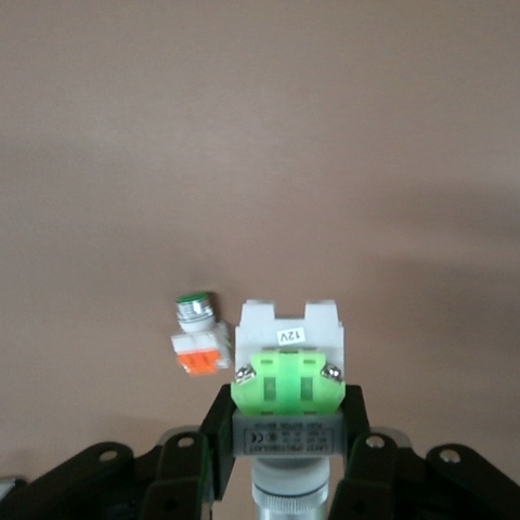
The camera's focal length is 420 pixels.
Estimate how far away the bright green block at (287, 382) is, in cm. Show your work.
Physical span ≈ 3.8 cm
Opposite edges: (232, 382), (342, 382)
Span in pixels = 342 − 232 = 110 px
Depth = focal length × physical span / span in pixels = 420 × 3.8 / 110 = 14.5 cm
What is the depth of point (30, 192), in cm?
35.2
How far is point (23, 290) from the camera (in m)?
0.373
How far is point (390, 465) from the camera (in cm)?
10.7
